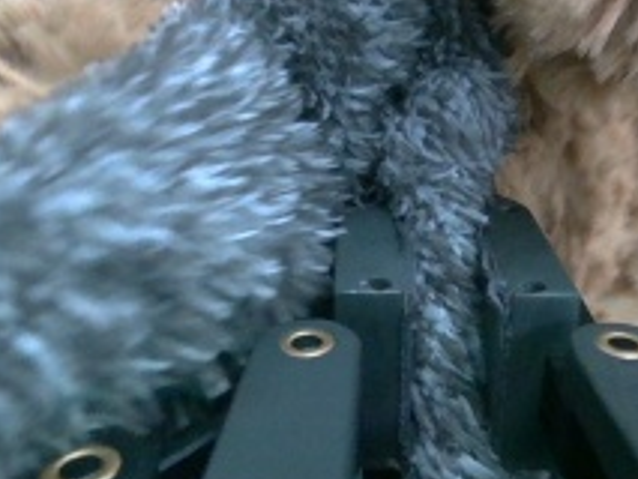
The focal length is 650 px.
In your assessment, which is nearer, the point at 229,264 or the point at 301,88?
the point at 229,264

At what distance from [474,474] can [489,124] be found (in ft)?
0.194

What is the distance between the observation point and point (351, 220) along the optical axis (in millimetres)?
102

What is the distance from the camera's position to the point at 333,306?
0.092m

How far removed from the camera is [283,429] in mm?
63

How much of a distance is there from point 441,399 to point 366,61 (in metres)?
0.055

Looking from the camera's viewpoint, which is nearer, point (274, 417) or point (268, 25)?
point (274, 417)

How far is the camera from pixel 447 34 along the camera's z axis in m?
0.110

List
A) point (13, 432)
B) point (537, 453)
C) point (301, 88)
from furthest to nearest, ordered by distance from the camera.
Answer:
point (301, 88), point (537, 453), point (13, 432)

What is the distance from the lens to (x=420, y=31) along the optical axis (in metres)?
0.109

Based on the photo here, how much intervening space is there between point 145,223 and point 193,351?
1.5cm

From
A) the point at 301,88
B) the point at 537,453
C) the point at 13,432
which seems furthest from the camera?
the point at 301,88

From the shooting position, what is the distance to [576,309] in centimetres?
8.0

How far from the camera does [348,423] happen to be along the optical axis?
0.064 m

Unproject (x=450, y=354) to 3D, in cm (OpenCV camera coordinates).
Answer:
(1.9, 1.6, 9.1)

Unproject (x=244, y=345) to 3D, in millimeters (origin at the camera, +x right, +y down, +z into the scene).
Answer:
(-9, 13, 80)

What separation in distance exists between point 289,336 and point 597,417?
0.036 m

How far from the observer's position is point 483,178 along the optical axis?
0.358 ft

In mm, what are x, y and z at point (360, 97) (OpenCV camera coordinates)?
(7, -23, 106)

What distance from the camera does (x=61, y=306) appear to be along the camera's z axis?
0.220ft

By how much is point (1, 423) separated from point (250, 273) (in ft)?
0.105

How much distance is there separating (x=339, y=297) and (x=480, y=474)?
3.0 centimetres
